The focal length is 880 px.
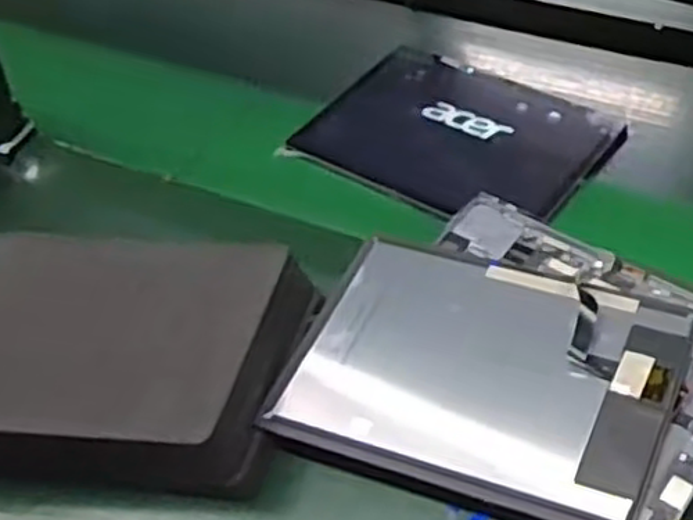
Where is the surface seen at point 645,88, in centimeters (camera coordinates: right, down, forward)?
(26.8, -15.7, 75.8)

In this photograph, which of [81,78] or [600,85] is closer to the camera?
[600,85]

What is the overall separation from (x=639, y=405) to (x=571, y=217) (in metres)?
0.207

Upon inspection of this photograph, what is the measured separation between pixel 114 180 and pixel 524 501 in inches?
18.89

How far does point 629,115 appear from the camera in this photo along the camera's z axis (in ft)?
2.396

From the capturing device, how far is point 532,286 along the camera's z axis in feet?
1.958

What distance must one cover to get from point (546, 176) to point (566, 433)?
237 millimetres

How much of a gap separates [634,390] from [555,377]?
6.6cm

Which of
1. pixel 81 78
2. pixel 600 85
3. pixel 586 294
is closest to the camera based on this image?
pixel 586 294

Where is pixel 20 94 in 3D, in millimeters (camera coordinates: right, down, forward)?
(-266, -144, 879)

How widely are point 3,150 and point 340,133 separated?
0.299m

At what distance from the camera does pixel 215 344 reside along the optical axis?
0.592m

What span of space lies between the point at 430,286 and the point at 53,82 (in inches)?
17.18

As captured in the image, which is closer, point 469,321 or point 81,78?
point 469,321

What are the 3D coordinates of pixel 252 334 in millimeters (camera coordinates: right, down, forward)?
(-52, 48, 603)

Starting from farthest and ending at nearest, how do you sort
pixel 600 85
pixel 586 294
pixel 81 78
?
1. pixel 81 78
2. pixel 600 85
3. pixel 586 294

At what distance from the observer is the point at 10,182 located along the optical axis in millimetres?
876

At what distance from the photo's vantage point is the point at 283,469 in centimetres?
60.6

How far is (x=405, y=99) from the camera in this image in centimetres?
80.6

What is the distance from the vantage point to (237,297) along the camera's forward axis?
24.74 inches

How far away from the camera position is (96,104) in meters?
0.911

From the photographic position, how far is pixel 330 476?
0.600m
